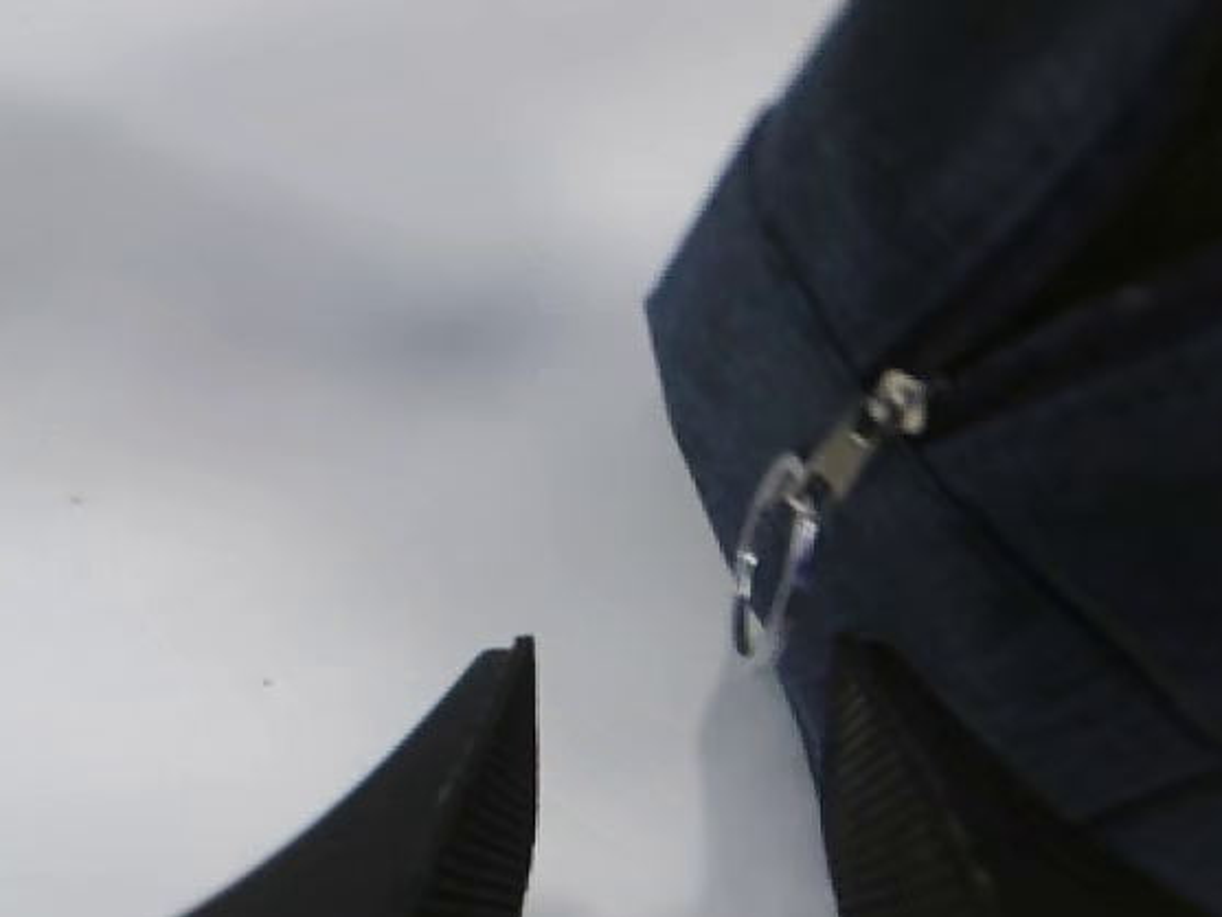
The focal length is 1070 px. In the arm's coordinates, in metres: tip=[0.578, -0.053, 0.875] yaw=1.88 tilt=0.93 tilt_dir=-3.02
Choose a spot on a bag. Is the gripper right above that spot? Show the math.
Bag: at (1019, 330)
Spot straight below the gripper: (555, 844)
Offset right in the picture ≈ 0.027 m
Offset up in the picture ≈ 0.032 m
Picture right, in the arm's axes = (cos(yaw), sin(yaw)) = (cos(1.88), sin(1.88)) = (-0.304, 0.953)
Picture up, in the arm's axes = (-sin(yaw), cos(yaw)) = (-0.953, -0.304)
Move = offset right × picture right + offset up × picture up = 0.027 × (-0.304, 0.953) + 0.032 × (-0.953, -0.304) = (-0.039, 0.016) m
Target = tip + move = (0.578, -0.053) + (-0.039, 0.016) = (0.539, -0.037) m
Length of the move = √((-0.039)² + 0.016²) = 0.042 m
Lined up (within 0.02 m)? 0.042 ≥ 0.02, so no
